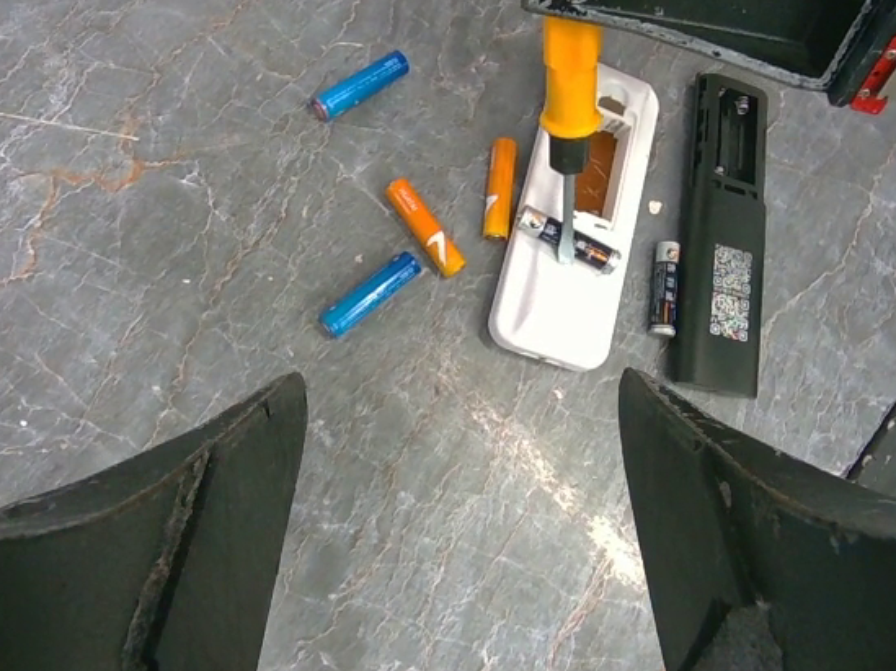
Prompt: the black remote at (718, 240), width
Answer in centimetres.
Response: 3.9 centimetres

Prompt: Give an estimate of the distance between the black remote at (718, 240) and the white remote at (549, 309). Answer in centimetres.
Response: 8.9 centimetres

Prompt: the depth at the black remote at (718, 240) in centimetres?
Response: 27.8 centimetres

